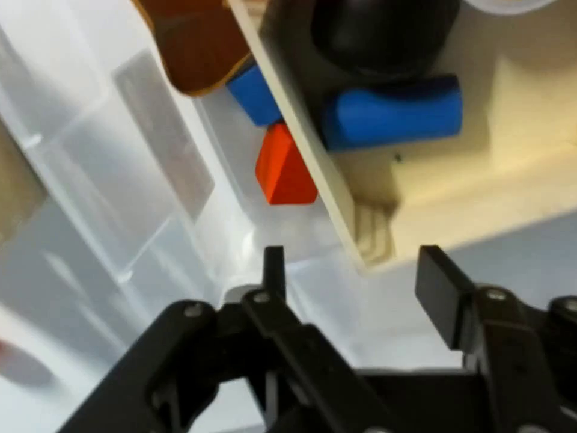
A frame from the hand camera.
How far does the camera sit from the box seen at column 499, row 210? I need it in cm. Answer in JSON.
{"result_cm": 23.4}

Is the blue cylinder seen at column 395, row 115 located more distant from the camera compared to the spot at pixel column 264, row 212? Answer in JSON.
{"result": false}

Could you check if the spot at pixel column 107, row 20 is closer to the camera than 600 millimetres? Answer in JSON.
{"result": true}

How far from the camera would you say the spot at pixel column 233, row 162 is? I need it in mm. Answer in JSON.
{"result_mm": 271}

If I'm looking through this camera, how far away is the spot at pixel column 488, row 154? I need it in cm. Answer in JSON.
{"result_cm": 25.9}

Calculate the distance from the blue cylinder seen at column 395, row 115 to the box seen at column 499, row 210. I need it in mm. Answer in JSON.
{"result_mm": 75}

